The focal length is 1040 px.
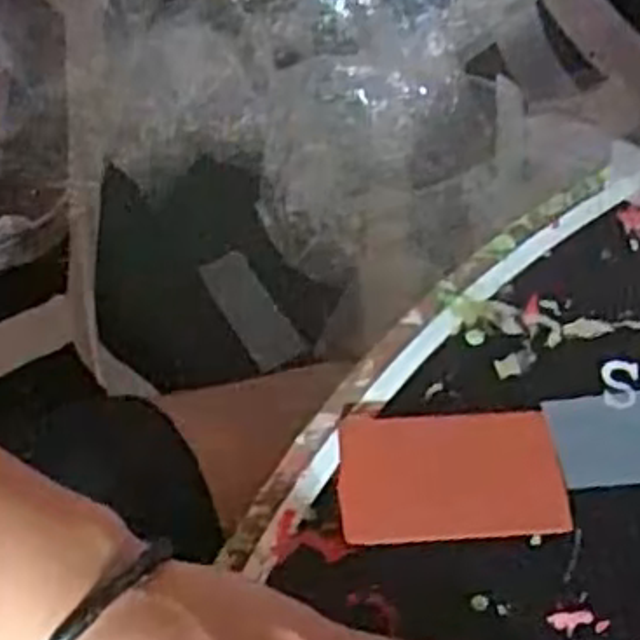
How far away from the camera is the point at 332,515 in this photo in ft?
1.334

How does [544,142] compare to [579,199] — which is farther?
[544,142]

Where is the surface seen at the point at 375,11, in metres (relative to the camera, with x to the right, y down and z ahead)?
(0.042, -0.232, 0.773)

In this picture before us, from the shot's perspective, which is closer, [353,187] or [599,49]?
[353,187]

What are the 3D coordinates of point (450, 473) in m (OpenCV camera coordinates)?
(0.051, 0.060, 0.416)

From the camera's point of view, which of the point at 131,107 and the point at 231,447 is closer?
the point at 231,447

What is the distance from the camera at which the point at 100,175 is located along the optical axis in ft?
2.613

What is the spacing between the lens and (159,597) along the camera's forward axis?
0.346m

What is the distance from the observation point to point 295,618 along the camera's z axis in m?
0.367

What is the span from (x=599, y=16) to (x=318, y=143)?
11.54 inches

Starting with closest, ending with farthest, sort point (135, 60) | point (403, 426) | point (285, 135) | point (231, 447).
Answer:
point (403, 426), point (231, 447), point (285, 135), point (135, 60)

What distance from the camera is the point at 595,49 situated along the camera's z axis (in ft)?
2.782

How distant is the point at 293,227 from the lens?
0.702 meters

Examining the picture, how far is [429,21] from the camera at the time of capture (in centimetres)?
78.3

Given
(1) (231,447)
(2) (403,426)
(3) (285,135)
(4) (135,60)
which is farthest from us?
(4) (135,60)

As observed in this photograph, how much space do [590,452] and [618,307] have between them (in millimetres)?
74

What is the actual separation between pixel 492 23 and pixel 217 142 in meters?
0.233

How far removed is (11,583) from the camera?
33.9 centimetres

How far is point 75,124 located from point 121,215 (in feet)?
0.266

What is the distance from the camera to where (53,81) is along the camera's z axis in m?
0.759

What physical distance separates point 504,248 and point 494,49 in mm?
384

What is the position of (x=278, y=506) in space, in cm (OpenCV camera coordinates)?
(-1.6, 7.3, 40.9)

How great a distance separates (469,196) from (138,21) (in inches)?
11.62
